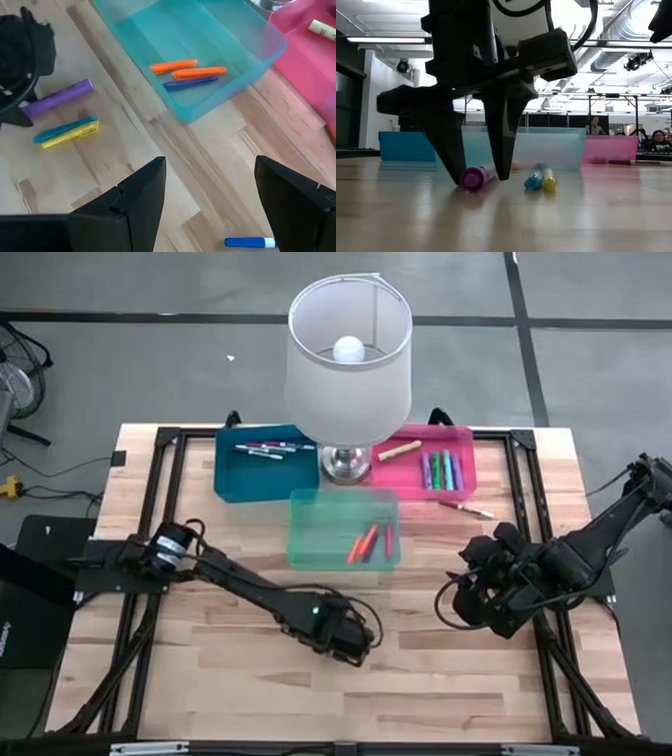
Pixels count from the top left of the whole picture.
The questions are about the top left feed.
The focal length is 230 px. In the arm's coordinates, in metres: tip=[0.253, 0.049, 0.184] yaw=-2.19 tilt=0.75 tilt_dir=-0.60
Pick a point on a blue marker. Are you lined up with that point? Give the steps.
Blue marker: at (247, 242)
Spot straight below the gripper: (202, 199)
Gap right in the picture: about 0.052 m
Gap up in the picture: about -0.050 m
Picture right, in the arm's axes = (cos(yaw), sin(yaw)) = (cos(-2.19), sin(-2.19)) = (-0.580, -0.814)
Picture up, in the arm's axes = (-sin(yaw), cos(yaw)) = (0.814, -0.580)
Move = gap right * picture right + gap up * picture up = 0.052 * (-0.580, -0.814) + (-0.050) * (0.814, -0.580) = (-0.071, -0.013) m
Target = tip + move = (0.253, 0.049) + (-0.071, -0.013) = (0.182, 0.036) m
Length of the move = sqrt((-0.071)^2 + (-0.013)^2) = 0.072 m
Lined up (within 0.02 m)? 0.072 >= 0.02, so no
